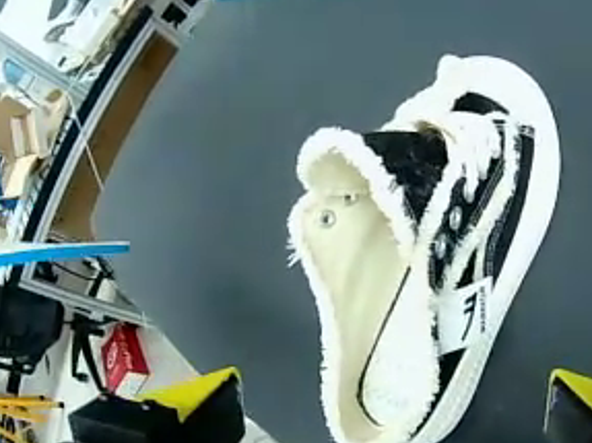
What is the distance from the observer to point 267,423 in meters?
0.320

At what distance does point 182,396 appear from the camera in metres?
0.084

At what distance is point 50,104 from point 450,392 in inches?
61.15

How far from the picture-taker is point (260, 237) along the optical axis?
0.397 m

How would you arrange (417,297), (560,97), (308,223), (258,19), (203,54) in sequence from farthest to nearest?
1. (203,54)
2. (258,19)
3. (560,97)
4. (308,223)
5. (417,297)

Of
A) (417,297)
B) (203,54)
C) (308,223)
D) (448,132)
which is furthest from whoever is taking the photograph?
(203,54)

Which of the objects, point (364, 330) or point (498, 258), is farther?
point (364, 330)

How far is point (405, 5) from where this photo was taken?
1.304 feet

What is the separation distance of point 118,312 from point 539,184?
5.199 feet

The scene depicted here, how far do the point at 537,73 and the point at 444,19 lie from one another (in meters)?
0.120

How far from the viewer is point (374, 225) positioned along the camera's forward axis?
24.8 centimetres

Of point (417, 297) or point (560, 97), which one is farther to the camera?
point (560, 97)

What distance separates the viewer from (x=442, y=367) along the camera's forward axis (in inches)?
7.94

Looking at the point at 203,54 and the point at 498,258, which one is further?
the point at 203,54

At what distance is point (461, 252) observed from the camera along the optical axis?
0.196m

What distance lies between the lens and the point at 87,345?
207.4cm

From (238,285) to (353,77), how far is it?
0.224 m

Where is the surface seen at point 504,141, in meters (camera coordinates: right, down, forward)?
(0.114, -0.045, 0.218)

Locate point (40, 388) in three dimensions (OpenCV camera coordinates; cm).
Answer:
(-203.4, 124.8, 274.4)

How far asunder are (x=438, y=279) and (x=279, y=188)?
24.0 centimetres

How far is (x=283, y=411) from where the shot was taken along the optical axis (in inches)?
12.37

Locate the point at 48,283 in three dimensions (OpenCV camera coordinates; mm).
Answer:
(-870, 211, 1319)
